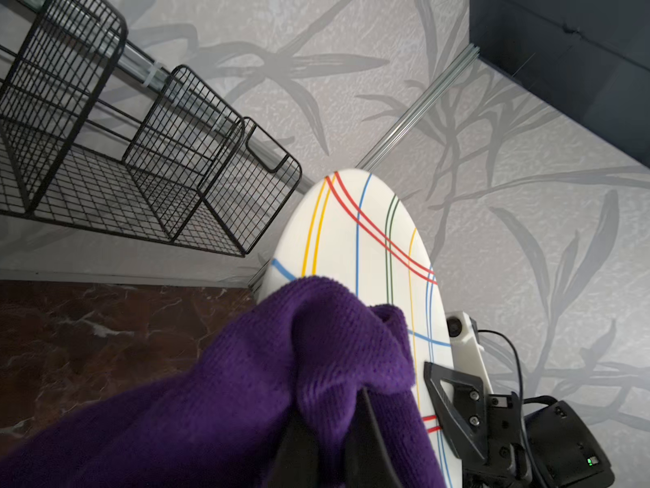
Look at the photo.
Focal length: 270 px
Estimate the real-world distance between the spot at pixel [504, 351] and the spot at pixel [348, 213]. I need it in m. 0.653
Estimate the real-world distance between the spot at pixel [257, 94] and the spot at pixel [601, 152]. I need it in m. 0.753
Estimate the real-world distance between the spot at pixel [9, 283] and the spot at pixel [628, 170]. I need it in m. 1.170
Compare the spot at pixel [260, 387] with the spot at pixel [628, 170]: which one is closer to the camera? spot at pixel [260, 387]
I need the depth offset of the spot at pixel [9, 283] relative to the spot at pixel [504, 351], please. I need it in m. -0.193
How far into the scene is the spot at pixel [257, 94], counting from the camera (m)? 0.503
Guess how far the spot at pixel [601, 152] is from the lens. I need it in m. 0.596
